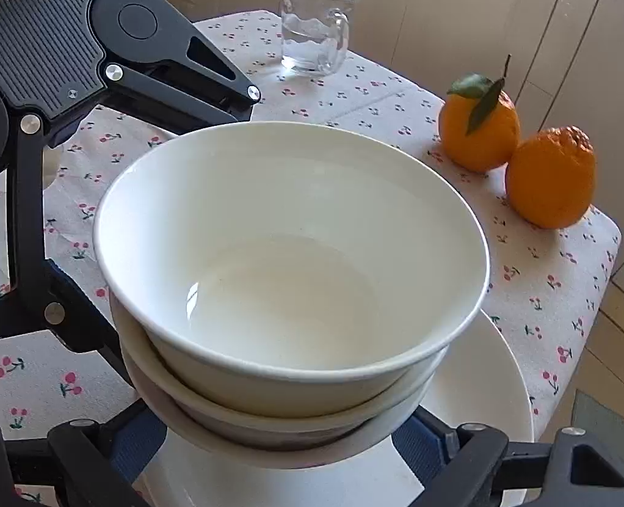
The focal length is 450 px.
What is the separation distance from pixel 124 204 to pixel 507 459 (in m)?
0.113

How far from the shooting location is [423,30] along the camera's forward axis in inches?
42.95

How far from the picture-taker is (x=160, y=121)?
0.556ft

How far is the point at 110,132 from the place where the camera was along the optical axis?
1.159 ft

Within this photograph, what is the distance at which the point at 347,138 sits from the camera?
0.489 ft

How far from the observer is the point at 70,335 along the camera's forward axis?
129mm

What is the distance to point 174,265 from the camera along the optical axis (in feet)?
0.440

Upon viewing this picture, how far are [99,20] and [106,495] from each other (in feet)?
0.526

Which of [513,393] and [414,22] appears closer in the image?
[513,393]

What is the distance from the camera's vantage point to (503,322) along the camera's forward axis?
28.7 centimetres

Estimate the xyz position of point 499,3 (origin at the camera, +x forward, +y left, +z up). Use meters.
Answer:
(0.909, -0.456, 0.606)

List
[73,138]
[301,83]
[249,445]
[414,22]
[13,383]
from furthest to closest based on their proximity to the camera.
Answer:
[414,22] > [301,83] > [73,138] > [13,383] > [249,445]

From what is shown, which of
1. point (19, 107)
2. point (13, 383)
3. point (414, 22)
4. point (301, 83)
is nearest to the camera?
point (19, 107)

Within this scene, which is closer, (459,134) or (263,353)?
(263,353)

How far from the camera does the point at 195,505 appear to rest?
0.562 ft

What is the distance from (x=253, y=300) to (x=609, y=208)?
113.2 cm

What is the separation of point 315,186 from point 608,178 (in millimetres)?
1074

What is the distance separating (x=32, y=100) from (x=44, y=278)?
0.061 m

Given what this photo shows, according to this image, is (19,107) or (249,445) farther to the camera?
(19,107)

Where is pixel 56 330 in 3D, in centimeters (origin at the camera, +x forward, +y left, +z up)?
(12.6, 8.1, -2.3)

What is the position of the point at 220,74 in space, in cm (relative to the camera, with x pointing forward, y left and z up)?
(18.6, 3.9, 7.9)

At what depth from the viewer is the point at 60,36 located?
13.1cm

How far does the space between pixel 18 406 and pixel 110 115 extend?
275 millimetres
